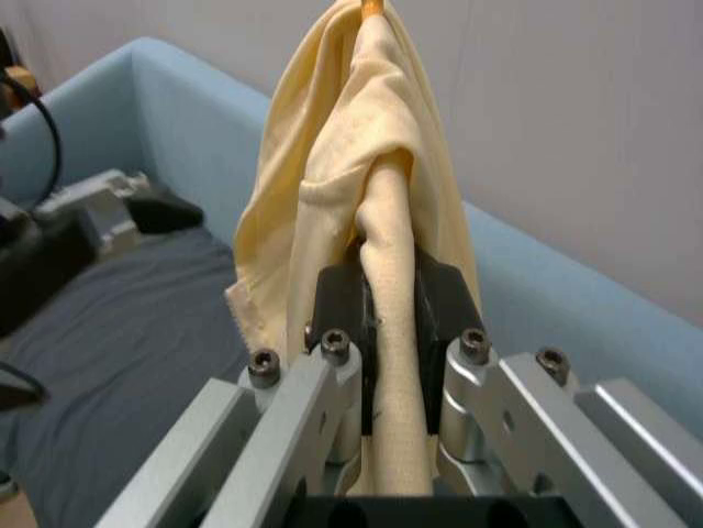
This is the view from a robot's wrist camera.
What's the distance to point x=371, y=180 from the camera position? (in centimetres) 13.1 centimetres
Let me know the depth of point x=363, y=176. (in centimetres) 13.1 centimetres
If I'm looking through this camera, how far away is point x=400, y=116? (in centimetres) 13.5 centimetres
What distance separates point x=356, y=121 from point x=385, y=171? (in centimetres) 2.0 centimetres
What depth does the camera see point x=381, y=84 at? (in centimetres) 14.0 centimetres
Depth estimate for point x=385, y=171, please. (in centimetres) 13.1 centimetres
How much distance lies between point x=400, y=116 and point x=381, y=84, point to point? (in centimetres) 1.3 centimetres
